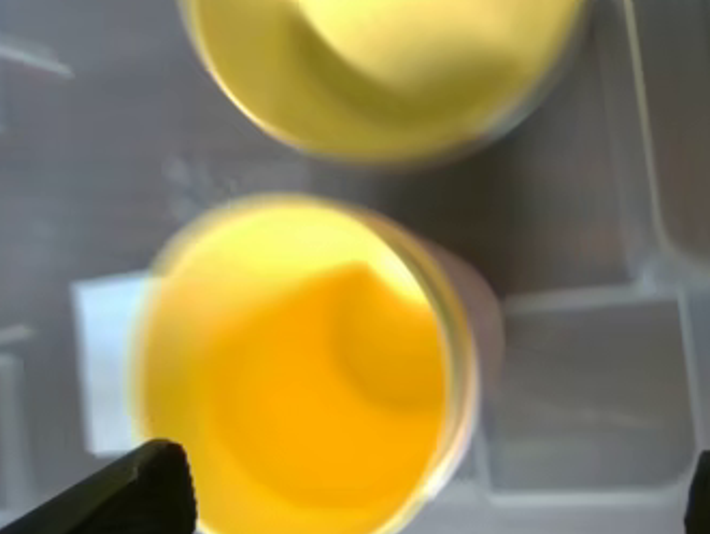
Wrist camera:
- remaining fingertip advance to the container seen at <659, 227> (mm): 145
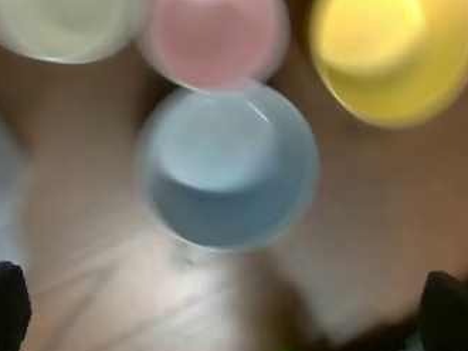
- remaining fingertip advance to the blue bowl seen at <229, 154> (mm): 242
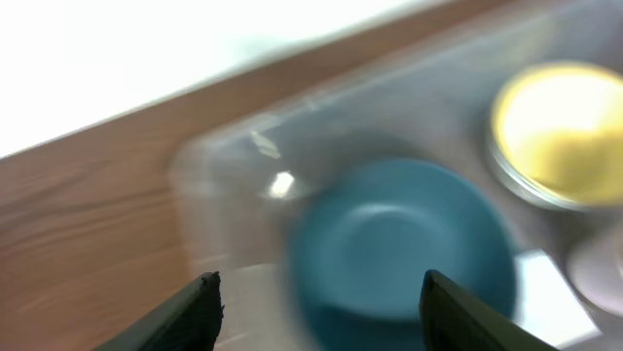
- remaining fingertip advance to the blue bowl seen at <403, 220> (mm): 212
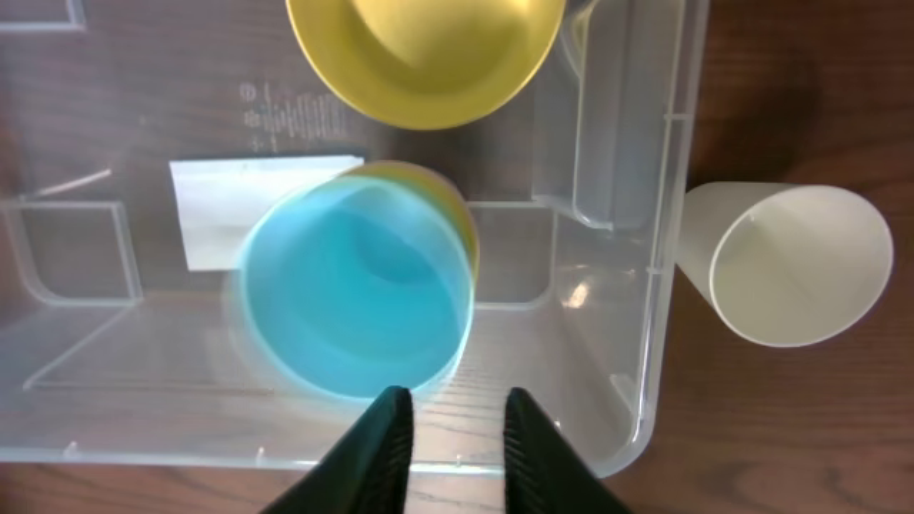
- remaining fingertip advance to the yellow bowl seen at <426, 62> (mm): 192
